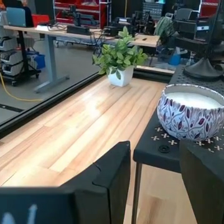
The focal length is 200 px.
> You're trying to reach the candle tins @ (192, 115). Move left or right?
Right.
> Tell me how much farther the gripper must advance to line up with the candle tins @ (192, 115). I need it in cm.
Roughly 5.7 cm.
